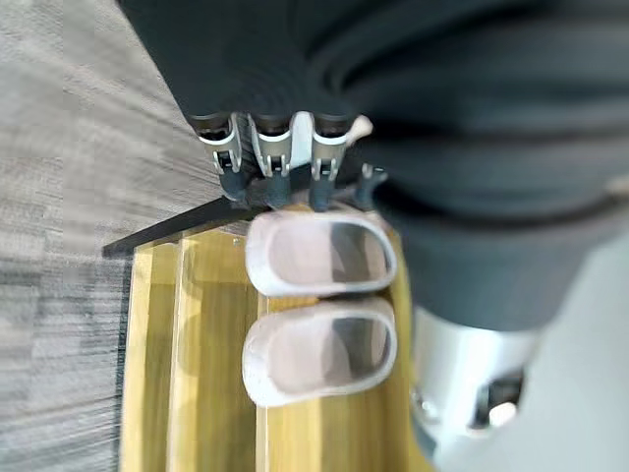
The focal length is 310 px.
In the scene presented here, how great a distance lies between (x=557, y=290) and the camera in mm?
64

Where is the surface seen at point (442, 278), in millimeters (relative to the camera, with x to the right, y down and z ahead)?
(27, 6, 69)

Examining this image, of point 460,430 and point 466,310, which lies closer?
point 466,310

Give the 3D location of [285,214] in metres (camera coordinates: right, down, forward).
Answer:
(-0.024, -0.027, 0.209)

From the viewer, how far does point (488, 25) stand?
0.035 m

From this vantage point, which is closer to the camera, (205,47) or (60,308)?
(205,47)

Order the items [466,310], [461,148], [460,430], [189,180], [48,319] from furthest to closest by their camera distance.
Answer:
1. [189,180]
2. [48,319]
3. [460,430]
4. [466,310]
5. [461,148]

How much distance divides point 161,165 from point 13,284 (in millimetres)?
356

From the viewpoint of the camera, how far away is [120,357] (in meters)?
0.609

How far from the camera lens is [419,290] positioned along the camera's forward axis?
0.257 ft

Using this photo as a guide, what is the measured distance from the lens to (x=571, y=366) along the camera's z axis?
0.816 ft

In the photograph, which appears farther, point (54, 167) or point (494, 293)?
point (54, 167)

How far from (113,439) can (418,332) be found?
73.5 centimetres

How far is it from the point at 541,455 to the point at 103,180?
31.03 inches

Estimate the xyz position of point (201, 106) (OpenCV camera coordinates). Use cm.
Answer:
(-2.6, -3.2, 6.6)

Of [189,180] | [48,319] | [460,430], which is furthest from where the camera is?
[189,180]

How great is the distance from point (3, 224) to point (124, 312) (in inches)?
9.48

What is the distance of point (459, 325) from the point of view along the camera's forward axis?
0.076m

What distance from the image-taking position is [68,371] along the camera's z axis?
54.9cm

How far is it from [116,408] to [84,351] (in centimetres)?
12.9

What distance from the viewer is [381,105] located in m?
0.049

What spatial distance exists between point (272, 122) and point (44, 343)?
0.658 metres

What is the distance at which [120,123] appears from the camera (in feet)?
2.157
